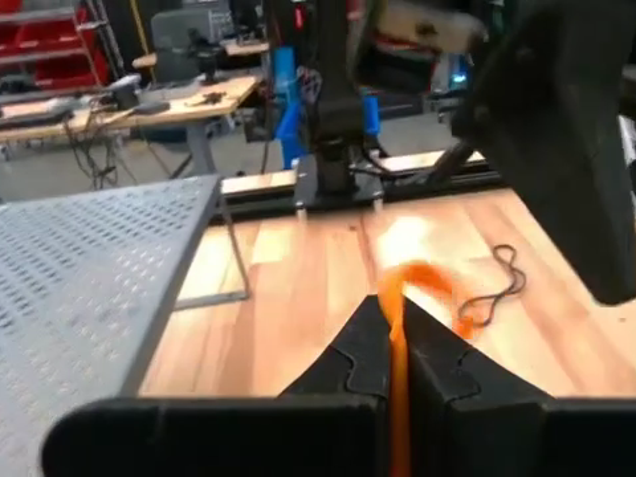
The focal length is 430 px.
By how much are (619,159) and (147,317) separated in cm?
21.3

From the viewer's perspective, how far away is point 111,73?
396.6 centimetres

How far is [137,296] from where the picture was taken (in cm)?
24.6

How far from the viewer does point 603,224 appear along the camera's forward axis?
9.9 cm

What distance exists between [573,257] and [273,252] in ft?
1.47

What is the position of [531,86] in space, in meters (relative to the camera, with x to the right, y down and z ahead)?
(0.059, -0.042, 0.115)

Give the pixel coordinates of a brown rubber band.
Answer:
(520, 281)

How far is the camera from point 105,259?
29.1 centimetres

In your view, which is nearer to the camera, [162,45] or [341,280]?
[341,280]

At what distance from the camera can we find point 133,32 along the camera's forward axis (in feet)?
12.53

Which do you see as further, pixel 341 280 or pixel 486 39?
pixel 341 280

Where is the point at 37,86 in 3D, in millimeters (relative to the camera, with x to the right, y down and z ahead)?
(-2459, -1335, 3951)

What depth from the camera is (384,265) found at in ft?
1.56

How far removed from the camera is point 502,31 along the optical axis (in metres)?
0.12

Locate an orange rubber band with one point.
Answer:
(424, 284)

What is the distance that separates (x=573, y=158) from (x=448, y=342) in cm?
6.4

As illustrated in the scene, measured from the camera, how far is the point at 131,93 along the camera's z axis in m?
1.93

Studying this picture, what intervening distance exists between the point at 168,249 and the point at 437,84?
20.6cm

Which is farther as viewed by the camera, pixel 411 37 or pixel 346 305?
pixel 346 305
